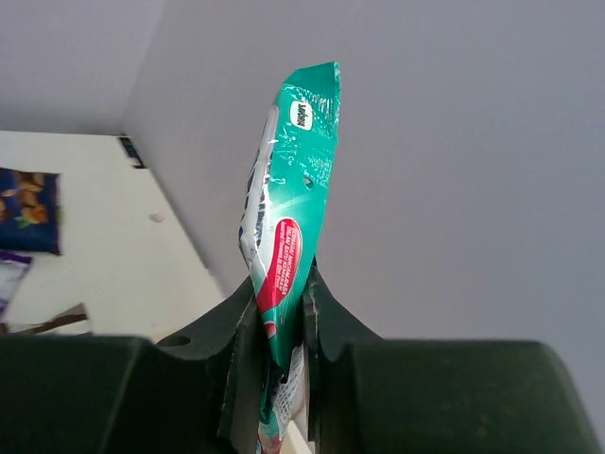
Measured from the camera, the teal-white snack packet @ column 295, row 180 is 0.13 m away.
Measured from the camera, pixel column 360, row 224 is 0.60 m away.
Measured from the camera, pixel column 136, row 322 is 0.68 m away.
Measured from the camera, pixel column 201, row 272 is 0.84 m away.
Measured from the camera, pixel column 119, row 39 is 0.79 m away.
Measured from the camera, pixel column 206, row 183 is 0.82 m away.
